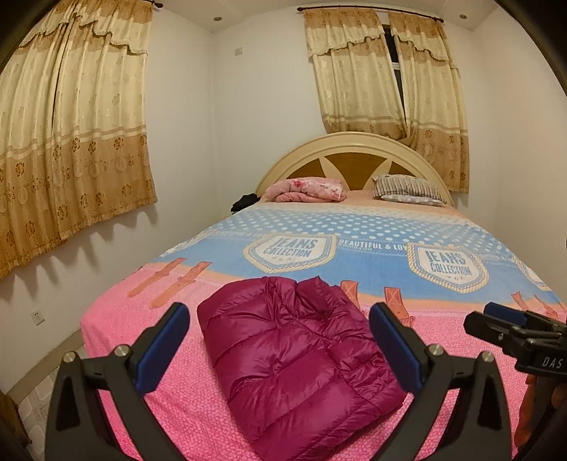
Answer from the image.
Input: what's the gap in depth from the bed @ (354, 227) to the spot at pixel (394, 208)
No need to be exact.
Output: approximately 32 cm
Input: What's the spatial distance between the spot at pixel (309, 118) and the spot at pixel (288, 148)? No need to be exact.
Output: approximately 36 cm
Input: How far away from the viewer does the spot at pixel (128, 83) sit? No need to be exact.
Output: approximately 99 cm
